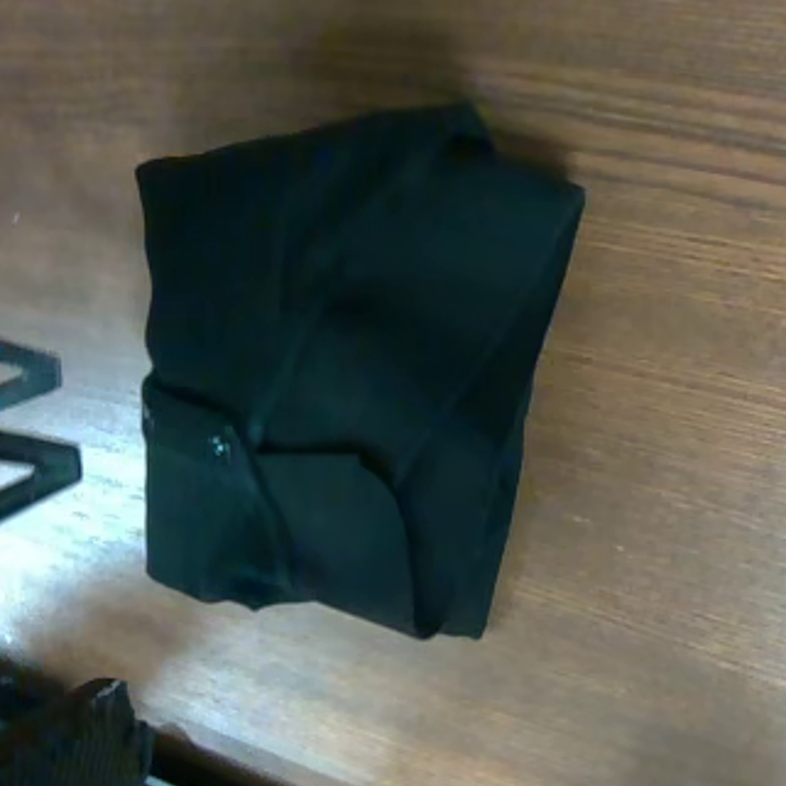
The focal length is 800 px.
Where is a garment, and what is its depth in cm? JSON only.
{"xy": [358, 243], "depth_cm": 29.3}
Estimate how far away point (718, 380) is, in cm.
30.0
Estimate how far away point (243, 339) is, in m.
0.306
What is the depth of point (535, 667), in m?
0.347
